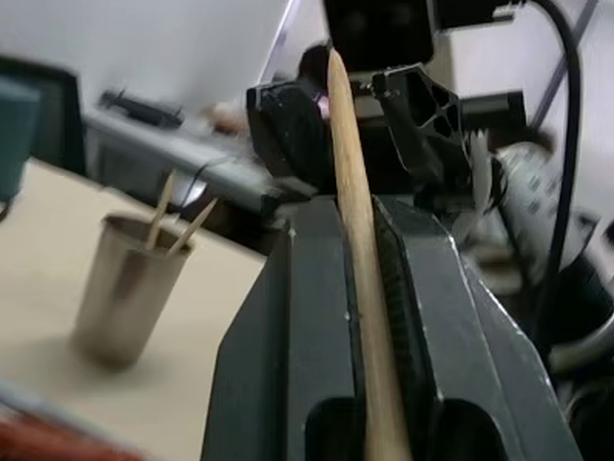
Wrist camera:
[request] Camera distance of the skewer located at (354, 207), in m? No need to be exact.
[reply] That's 0.09 meters.
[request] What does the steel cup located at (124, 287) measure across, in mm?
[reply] My estimate is 52 millimeters.
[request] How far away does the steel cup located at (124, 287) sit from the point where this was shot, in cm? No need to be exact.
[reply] That's 40 centimeters.
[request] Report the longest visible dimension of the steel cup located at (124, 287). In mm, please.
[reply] Best guess, 93 millimeters.
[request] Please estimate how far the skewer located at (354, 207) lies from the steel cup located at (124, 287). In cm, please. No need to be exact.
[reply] That's roughly 33 centimeters.
